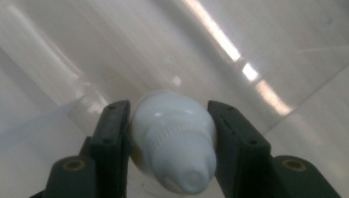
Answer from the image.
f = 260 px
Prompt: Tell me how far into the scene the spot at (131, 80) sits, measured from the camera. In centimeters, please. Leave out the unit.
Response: 16.1

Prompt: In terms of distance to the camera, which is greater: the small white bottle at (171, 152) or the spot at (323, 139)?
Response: spot at (323, 139)

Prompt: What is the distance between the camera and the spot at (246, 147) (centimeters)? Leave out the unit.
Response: 7.5

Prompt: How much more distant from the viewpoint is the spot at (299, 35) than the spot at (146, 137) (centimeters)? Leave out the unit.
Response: 8.2

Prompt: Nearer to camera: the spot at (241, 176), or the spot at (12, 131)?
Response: spot at (241, 176)

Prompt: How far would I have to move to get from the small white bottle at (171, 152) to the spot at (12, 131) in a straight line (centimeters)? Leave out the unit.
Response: 13.8

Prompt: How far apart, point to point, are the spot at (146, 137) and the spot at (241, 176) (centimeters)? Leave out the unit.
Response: 3.0

